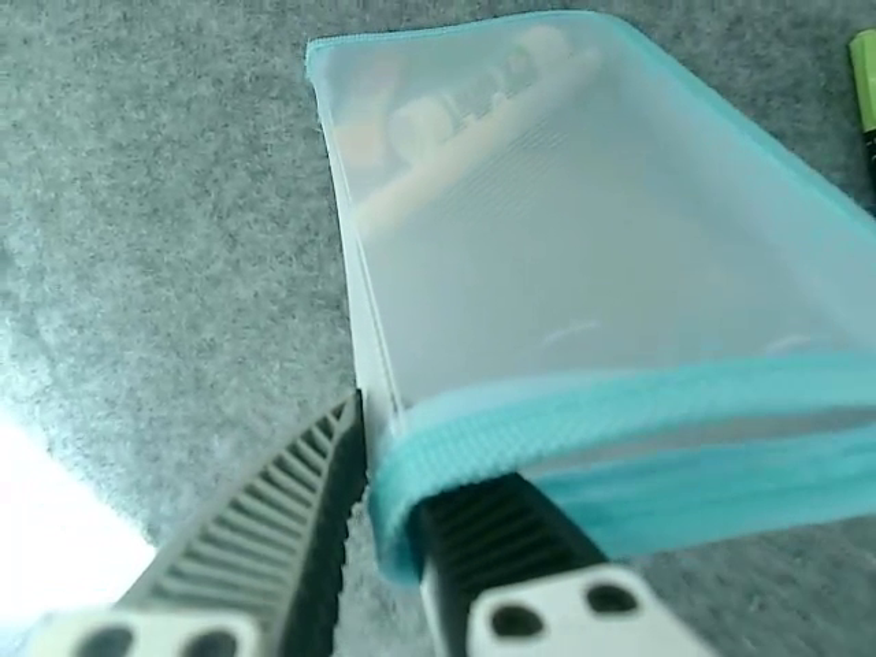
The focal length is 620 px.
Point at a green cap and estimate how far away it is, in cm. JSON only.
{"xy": [862, 47], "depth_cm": 23.4}
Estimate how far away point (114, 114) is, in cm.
24.9
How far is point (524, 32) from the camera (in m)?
0.248
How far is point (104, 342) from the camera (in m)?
0.250
